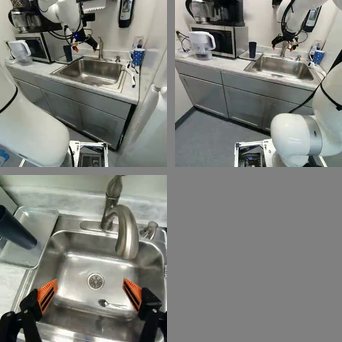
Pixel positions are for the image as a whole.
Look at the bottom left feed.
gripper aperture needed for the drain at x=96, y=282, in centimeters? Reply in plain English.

The drain at x=96, y=282 has a width of 11.2 cm.

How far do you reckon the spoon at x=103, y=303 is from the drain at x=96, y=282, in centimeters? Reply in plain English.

The vector from the spoon at x=103, y=303 to the drain at x=96, y=282 has a length of 13.1 cm.

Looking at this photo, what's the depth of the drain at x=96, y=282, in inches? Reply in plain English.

The drain at x=96, y=282 sits 21.5 in from the camera.

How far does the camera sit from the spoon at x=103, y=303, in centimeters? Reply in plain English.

Looking through the camera, the spoon at x=103, y=303 is about 50.2 cm away.

